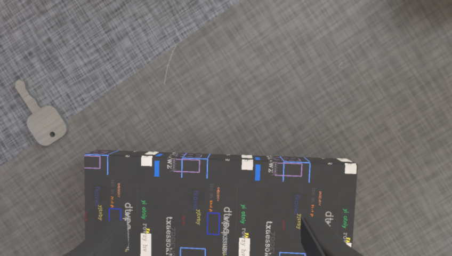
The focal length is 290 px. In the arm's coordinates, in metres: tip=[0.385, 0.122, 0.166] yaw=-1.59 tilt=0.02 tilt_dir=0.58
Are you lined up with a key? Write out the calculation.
Key: pixel (42, 118)
Going straight down, the gripper lands at: (222, 184)
Gap right in the image: about -0.127 m
Gap up in the image: about 0.048 m
Image right, in the arm's axes = (cos(yaw), sin(yaw)) = (cos(-1.59), sin(-1.59)) = (-0.019, -1.000)
Image up, in the arm's axes = (-sin(yaw), cos(yaw)) = (1.000, -0.019)
Move = gap right * image right + gap up * image up = -0.127 * (-0.019, -1.000) + 0.048 * (1.000, -0.019) = (0.050, 0.126) m
Goal = tip + move = (0.385, 0.122) + (0.050, 0.126) = (0.435, 0.248) m
Length of the move = sqrt(0.050^2 + 0.126^2) = 0.136 m
Lined up (within 0.02 m)? 0.136 >= 0.02, so no
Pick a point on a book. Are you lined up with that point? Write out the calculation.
Book: pixel (217, 201)
Going straight down, the gripper lands at: (222, 184)
Gap right in the image: about -0.004 m
Gap up in the image: about -0.011 m
Image right, in the arm's axes = (cos(yaw), sin(yaw)) = (cos(-1.59), sin(-1.59)) = (-0.019, -1.000)
Image up, in the arm's axes = (-sin(yaw), cos(yaw)) = (1.000, -0.019)
Move = gap right * image right + gap up * image up = -0.004 * (-0.019, -1.000) + (-0.011) * (1.000, -0.019) = (-0.011, 0.004) m
Goal = tip + move = (0.385, 0.122) + (-0.011, 0.004) = (0.374, 0.126) m
Length of the move = sqrt((-0.011)^2 + 0.004^2) = 0.012 m
Lined up (within 0.02 m)? 0.012 < 0.02, so yes
